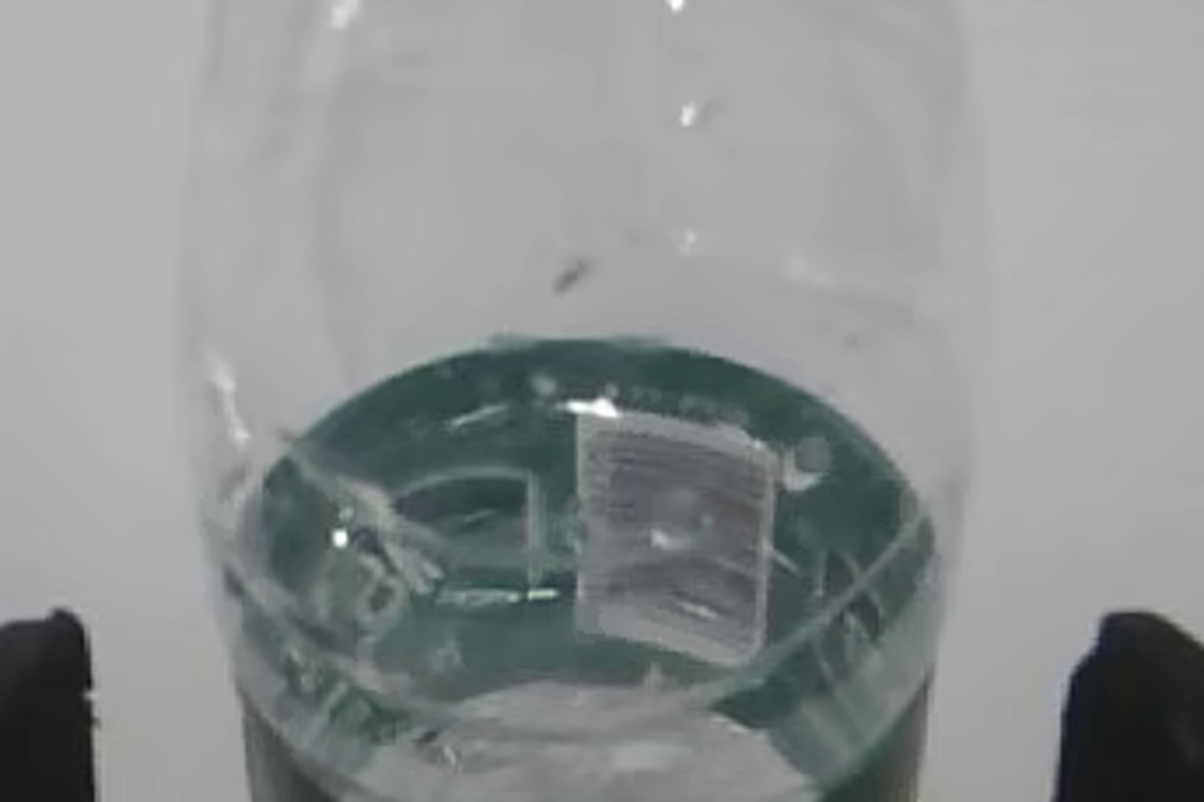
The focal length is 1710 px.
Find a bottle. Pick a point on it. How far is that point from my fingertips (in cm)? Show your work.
Where the fingertips would meet: at (568, 677), depth ≈ 12.1 cm
Bottle: at (589, 225), depth ≈ 32.6 cm
Forward = object depth - fingertip depth = 32.6 - 12.1 = 20.5 cm
Right of the fingertips ≈ 0.2 cm
Down from the fingertips ≈ -4.3 cm
Total distance = sqrt(forward^2 + right^2 + down^2) = sqrt(20.5^2 + 0.2^2 + (-4.3)^2) = 20.9 cm
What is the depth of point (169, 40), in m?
0.386
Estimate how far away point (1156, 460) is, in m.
0.273
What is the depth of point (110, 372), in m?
0.288
